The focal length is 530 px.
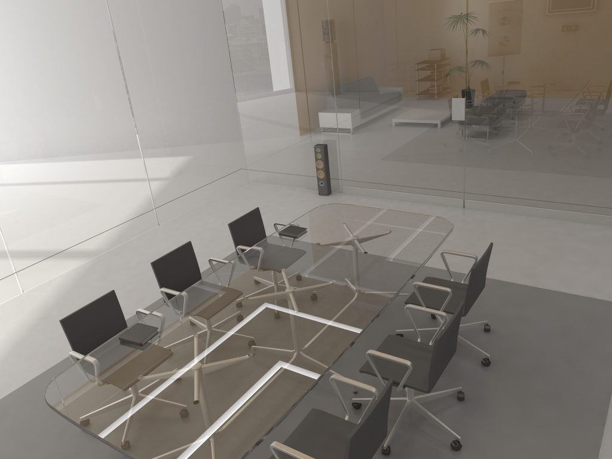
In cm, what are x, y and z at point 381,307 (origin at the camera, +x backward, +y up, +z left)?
(-327, -48, -47)

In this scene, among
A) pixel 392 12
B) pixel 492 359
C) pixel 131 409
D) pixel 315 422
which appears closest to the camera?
pixel 131 409

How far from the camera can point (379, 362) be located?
325 cm

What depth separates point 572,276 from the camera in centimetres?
475

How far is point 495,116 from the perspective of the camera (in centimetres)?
582

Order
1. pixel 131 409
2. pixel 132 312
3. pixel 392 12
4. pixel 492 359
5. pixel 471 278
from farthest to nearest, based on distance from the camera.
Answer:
pixel 392 12, pixel 132 312, pixel 492 359, pixel 471 278, pixel 131 409

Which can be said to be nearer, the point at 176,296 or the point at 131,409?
the point at 131,409

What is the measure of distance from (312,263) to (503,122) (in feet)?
10.4

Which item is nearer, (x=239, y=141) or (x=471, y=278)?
(x=471, y=278)

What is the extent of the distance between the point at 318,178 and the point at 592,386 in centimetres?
454

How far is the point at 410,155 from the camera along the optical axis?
658cm

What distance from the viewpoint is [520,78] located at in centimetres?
553

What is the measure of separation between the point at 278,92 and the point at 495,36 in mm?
2980

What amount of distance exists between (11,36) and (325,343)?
4.41m

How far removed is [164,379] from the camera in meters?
2.85

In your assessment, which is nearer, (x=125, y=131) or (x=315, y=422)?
(x=315, y=422)

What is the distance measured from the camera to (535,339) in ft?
13.0

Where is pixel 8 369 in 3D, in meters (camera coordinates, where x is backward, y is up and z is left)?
(-4.33, -1.15, 2.43)

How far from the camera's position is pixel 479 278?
12.0ft

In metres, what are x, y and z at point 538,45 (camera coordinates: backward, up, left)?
(-5.32, 1.84, -2.34)

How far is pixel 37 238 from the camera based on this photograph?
5619 mm

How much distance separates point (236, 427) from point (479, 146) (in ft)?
15.3

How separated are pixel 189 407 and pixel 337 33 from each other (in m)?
5.16
